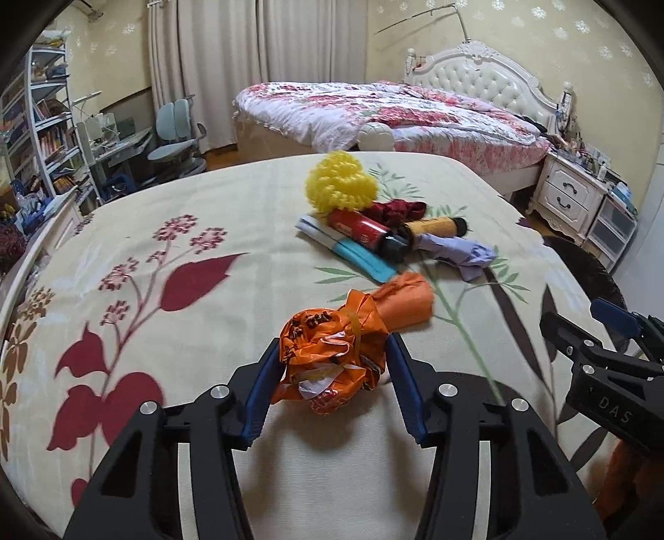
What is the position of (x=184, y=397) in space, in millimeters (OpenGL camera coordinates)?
(-90, -71, -123)

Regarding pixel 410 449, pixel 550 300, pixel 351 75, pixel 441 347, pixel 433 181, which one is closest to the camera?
pixel 410 449

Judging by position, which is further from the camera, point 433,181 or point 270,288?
point 433,181

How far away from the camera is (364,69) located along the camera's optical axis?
2451 millimetres

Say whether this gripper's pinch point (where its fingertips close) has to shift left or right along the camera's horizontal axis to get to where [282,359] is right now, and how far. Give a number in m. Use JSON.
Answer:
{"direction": "left", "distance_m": 0.021}

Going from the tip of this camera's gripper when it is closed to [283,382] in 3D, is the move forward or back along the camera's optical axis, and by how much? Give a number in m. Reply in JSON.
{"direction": "back", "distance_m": 0.027}

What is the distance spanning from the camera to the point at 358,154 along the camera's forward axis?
38.4 centimetres

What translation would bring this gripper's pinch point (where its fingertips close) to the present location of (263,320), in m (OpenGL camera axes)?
(-0.046, 0.008, -0.033)

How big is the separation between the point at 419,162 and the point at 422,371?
382 millimetres

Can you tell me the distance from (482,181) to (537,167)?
1.612 metres

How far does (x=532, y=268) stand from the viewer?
0.201 m

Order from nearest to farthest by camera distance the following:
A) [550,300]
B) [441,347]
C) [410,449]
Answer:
[410,449] < [441,347] < [550,300]

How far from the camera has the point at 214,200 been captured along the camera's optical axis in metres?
0.289

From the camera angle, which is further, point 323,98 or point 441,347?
point 323,98

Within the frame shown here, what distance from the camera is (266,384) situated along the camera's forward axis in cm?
8.7

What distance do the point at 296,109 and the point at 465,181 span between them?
2.615 feet

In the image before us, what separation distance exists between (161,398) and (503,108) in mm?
2647

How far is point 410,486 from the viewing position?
9.2 centimetres

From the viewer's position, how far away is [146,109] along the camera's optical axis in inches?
63.98

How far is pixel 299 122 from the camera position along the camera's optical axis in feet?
2.412

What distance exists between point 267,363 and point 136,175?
2.938m

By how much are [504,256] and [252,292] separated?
0.233m

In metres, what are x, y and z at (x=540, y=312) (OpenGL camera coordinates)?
(0.178, -0.028, -0.164)

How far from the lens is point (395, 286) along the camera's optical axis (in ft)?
0.521

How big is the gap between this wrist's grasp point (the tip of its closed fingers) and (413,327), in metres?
0.060

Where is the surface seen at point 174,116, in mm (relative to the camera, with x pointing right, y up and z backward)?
(-1439, 1472, -1617)

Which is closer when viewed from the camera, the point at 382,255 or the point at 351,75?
the point at 382,255
